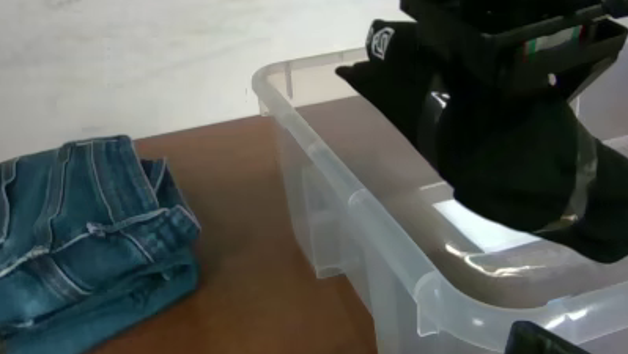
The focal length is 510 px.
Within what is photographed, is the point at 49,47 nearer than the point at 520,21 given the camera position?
No

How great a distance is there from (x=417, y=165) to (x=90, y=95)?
1.206 feet

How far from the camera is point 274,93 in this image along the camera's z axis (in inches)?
12.51

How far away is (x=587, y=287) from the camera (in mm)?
349

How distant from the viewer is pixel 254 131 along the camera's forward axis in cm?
60.1

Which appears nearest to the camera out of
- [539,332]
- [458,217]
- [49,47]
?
[539,332]

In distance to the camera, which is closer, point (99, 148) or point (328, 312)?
point (328, 312)

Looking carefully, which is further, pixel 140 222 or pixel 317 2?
pixel 317 2

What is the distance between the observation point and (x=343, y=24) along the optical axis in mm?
627

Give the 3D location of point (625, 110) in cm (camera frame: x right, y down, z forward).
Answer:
(28.7, -6.2, 50.3)

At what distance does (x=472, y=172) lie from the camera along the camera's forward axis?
24.2 cm

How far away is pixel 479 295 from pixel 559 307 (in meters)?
0.19

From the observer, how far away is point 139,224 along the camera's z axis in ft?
1.07

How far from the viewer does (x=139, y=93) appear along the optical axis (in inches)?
22.66

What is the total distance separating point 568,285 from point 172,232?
26.1 cm

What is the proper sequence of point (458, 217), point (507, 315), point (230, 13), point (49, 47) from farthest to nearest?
point (230, 13), point (49, 47), point (458, 217), point (507, 315)

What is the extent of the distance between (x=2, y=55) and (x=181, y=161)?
0.22 meters

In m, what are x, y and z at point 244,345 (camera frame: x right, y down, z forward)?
(-0.044, 0.107, 0.322)

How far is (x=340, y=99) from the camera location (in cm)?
39.9

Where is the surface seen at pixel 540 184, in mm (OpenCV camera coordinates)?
(101, 3, 241)

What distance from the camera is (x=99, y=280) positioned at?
0.30 m

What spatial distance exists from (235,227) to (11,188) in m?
0.18

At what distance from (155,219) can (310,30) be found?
0.36 metres
